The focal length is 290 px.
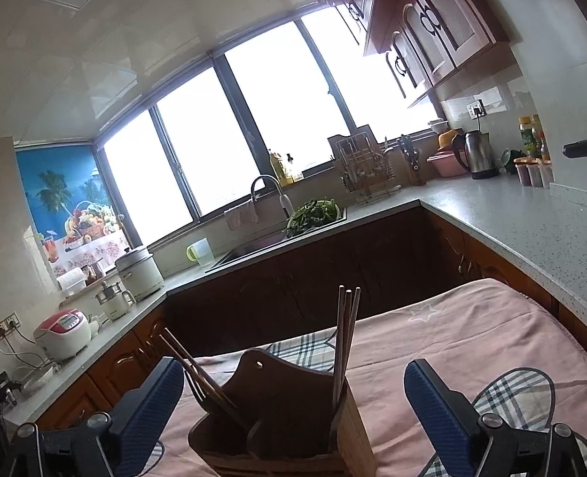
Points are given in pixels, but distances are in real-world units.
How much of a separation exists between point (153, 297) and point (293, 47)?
77.33 inches

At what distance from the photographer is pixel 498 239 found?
1.683ft

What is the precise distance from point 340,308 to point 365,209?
4.215 feet

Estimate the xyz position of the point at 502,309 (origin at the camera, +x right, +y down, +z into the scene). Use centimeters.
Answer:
(34.2, 10.3, 37.4)

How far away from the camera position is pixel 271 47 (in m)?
1.839

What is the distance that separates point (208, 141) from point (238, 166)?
0.330m

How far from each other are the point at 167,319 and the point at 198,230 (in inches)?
30.34

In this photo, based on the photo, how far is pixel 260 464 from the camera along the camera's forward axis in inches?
7.43

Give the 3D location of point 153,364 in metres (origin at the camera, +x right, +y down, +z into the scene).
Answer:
(-0.714, 0.617, 1.245)

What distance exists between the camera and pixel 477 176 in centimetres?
114.0

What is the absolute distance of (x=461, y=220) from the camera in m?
0.724

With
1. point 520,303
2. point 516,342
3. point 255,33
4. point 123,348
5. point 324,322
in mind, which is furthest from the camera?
point 255,33

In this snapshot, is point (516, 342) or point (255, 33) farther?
point (255, 33)

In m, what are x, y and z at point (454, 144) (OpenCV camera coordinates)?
(0.768, -0.479, 1.197)

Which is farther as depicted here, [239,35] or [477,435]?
[239,35]

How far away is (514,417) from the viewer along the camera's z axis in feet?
0.651

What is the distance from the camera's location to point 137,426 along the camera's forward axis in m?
0.069

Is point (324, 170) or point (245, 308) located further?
point (324, 170)

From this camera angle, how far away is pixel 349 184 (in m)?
1.597

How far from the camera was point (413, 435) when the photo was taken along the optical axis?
25.4 cm

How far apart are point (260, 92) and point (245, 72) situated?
0.731 feet

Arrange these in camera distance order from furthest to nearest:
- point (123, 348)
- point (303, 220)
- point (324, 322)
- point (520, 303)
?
point (303, 220) → point (324, 322) → point (123, 348) → point (520, 303)

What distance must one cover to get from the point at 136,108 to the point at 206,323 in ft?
6.231
